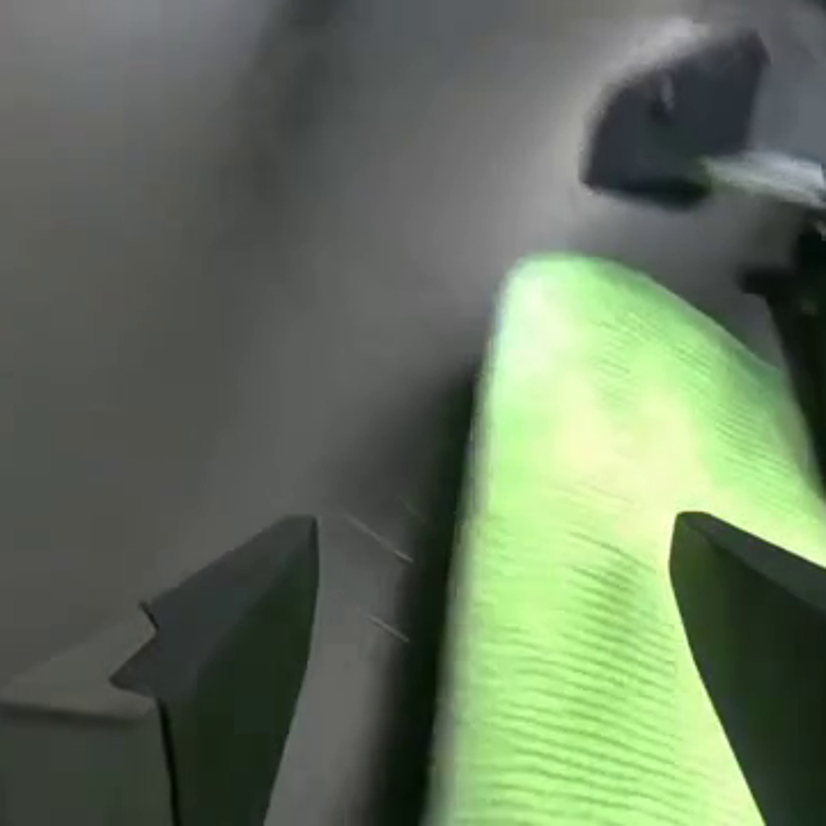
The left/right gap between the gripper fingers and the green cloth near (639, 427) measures 3.1 centimetres right.
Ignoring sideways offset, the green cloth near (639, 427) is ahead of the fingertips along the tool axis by 4.0 centimetres.
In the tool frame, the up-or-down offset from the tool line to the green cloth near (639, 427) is 0.3 centimetres up.
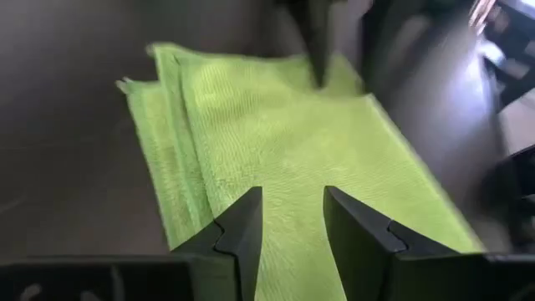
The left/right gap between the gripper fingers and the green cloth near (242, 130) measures 2.8 centimetres left.
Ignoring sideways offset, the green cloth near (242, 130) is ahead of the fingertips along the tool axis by 7.4 centimetres.
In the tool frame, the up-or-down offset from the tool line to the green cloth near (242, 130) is 0.9 centimetres up.
